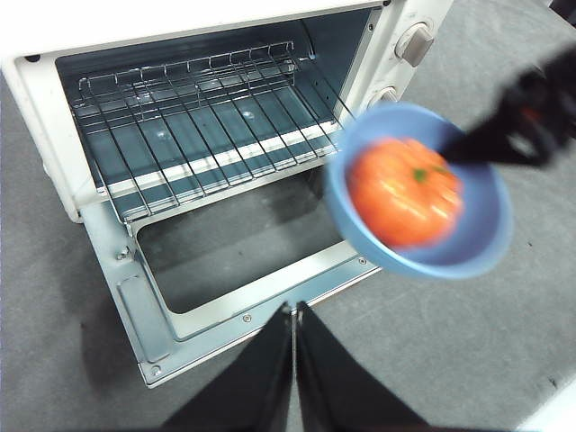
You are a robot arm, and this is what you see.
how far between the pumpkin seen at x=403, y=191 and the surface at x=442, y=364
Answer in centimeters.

20.0

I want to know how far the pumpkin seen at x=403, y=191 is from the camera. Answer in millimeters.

284

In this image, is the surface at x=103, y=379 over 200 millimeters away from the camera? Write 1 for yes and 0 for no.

1

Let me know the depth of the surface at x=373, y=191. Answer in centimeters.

28.6

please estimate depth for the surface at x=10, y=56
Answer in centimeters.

21.2

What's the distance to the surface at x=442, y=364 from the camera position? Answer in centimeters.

38.9

